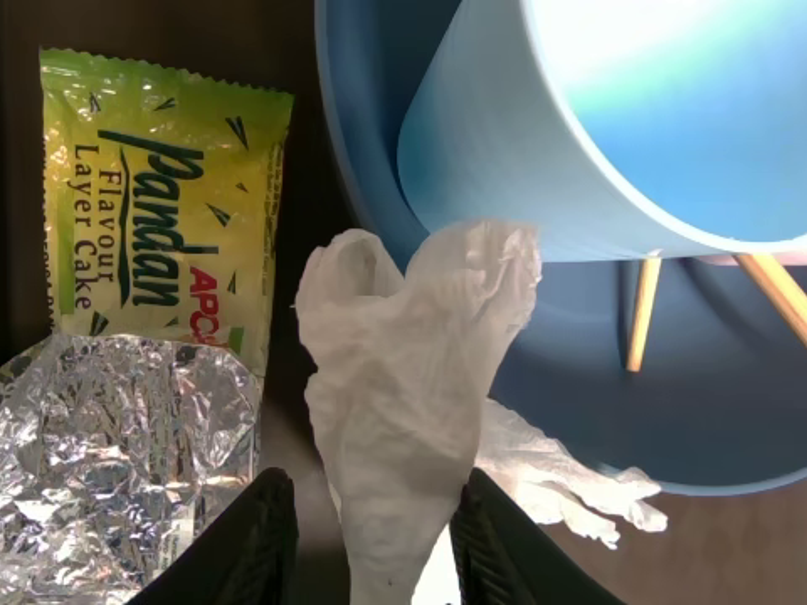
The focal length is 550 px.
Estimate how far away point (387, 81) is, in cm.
14.9
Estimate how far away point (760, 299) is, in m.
0.18
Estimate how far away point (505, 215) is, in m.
0.11
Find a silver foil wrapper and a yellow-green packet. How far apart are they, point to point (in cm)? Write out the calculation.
Silver foil wrapper: at (44, 498), depth ≈ 12.3 cm
Yellow-green packet: at (163, 135), depth ≈ 12.9 cm
Gap across the image ≈ 8.8 cm
Depth gap = 12.9 - 12.3 = 0.6 cm
Distance = √(gap across the image² + depth gap²) = √(8.8² + 0.6²) = 8.8 cm
